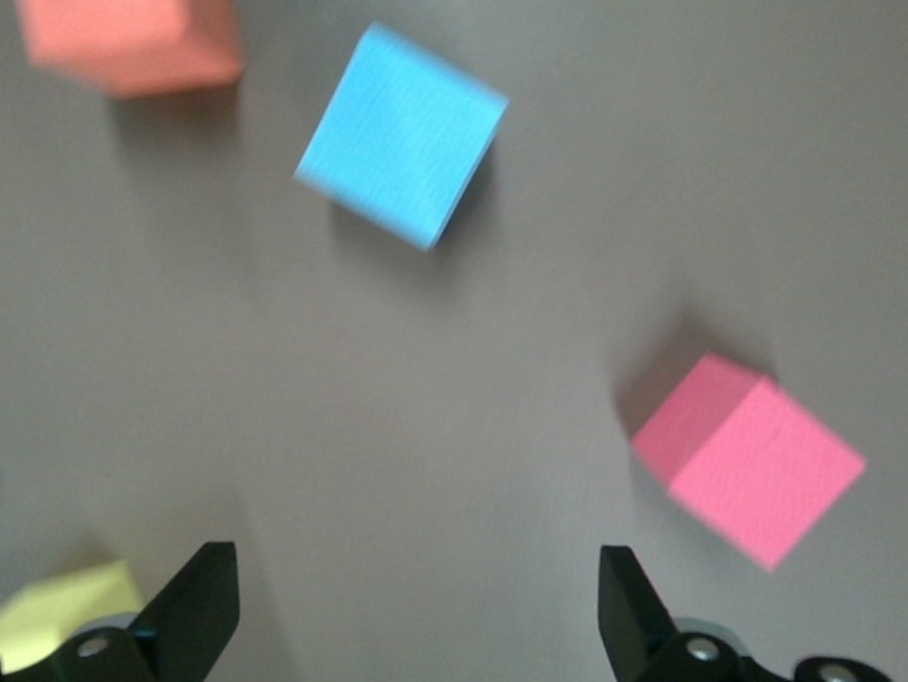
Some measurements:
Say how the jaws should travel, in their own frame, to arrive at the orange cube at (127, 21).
115 mm left; 179 mm up; 82 mm forward.
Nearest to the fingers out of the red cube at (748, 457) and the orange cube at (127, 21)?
The red cube.
